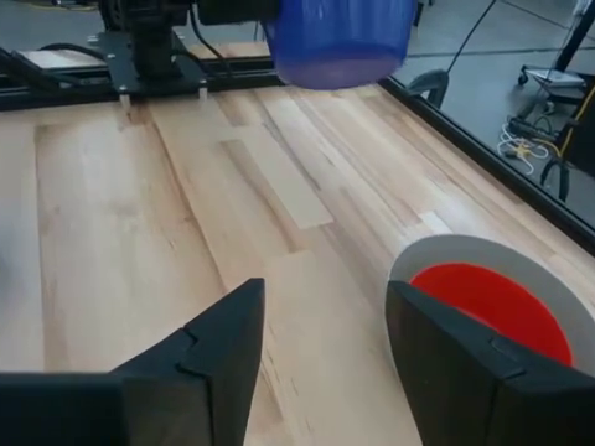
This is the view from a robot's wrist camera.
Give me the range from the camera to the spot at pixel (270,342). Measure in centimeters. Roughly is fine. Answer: 32 cm
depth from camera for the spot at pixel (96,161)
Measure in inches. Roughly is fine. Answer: 18 in
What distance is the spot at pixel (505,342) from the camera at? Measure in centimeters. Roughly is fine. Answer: 7 cm
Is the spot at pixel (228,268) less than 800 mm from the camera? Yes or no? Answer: yes
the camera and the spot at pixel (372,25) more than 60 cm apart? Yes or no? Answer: no
